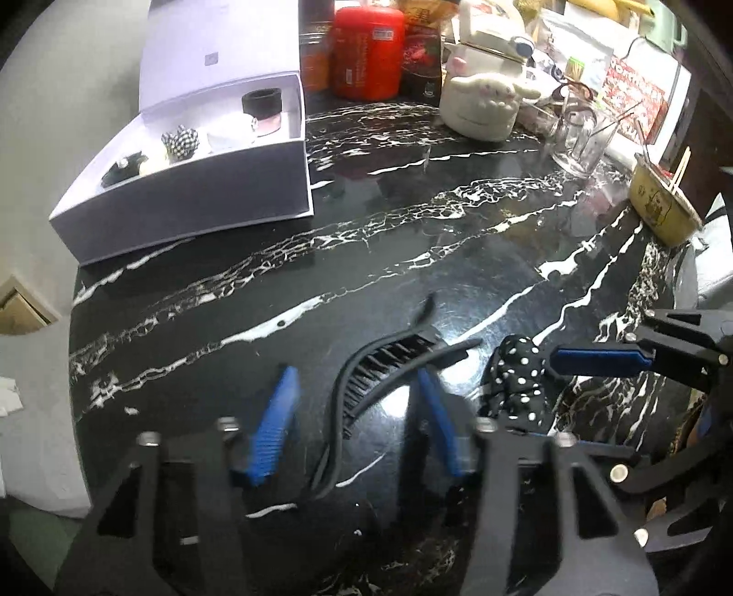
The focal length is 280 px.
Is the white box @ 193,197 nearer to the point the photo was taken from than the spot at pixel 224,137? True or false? true
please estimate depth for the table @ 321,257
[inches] around 6.6 inches
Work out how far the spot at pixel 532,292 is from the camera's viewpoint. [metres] around 0.160 metres
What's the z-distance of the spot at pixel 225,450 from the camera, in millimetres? around 67 millimetres
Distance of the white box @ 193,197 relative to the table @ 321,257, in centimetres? around 9.5 centimetres
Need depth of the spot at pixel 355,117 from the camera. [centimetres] around 30.2 centimetres
